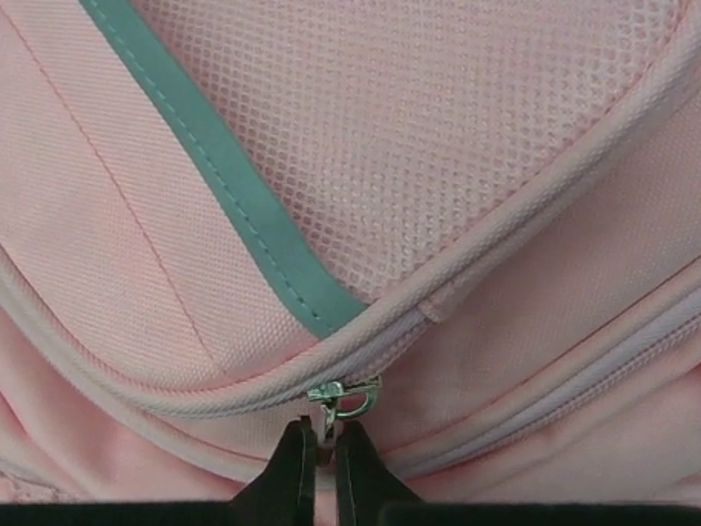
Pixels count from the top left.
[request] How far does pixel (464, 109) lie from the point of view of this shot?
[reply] About 0.105 meters
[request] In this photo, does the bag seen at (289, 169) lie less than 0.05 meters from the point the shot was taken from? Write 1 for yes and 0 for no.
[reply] 0
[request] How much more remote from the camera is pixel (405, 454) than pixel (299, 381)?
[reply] About 0.022 meters
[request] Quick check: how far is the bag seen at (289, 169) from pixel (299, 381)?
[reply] About 0.037 meters
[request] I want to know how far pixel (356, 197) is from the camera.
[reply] About 0.112 meters
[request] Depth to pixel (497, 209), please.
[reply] About 0.103 meters
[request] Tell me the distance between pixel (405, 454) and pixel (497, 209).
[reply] About 0.059 meters
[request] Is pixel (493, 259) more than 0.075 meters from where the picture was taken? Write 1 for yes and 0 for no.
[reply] 1
